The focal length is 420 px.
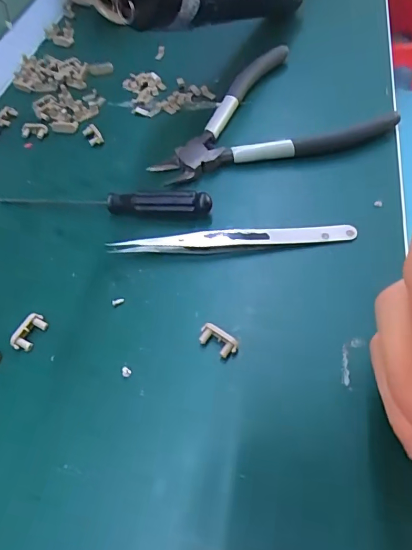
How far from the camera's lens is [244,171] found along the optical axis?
265mm

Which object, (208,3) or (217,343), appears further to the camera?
(208,3)

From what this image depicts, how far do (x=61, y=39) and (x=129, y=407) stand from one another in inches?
13.13

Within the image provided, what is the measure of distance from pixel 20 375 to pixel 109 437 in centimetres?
5.5

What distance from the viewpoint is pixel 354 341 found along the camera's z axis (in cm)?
19.3

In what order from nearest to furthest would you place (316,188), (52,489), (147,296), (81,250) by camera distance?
(52,489) < (147,296) < (81,250) < (316,188)

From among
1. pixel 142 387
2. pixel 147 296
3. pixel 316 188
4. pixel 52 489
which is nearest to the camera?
pixel 52 489

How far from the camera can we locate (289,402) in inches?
7.40

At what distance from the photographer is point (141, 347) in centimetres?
20.1

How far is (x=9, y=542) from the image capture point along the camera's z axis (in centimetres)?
16.1

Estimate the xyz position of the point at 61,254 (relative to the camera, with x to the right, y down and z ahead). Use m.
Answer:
(-0.082, -0.012, 0.238)

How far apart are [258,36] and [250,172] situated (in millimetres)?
146

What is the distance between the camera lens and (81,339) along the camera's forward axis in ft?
0.68

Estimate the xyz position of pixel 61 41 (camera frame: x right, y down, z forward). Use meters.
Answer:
(-0.126, -0.205, 0.367)

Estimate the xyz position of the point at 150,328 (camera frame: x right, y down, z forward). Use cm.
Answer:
(-2.7, 2.6, 20.5)

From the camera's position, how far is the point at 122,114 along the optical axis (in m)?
0.30

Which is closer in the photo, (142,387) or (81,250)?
(142,387)

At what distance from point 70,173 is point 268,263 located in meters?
0.14

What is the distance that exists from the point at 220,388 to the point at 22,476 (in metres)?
0.09

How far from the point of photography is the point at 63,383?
19.6cm

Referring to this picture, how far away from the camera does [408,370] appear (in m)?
0.13

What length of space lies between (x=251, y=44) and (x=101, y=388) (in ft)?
0.96

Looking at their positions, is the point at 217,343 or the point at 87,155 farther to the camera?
the point at 87,155
